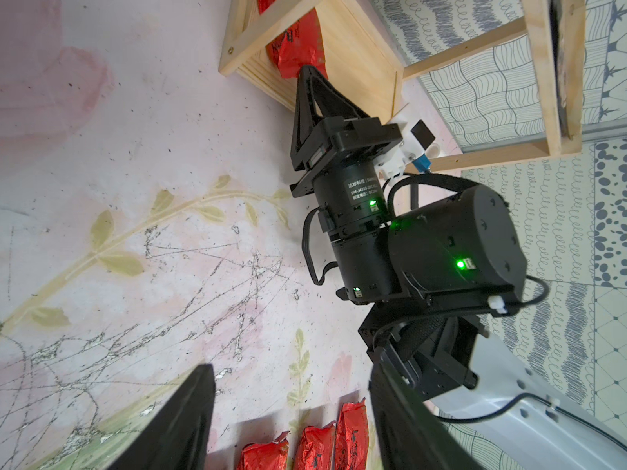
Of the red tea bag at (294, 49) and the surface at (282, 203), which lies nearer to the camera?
the red tea bag at (294, 49)
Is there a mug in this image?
no
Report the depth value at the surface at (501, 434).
20.6 centimetres
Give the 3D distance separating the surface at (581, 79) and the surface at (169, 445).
45.3 centimetres
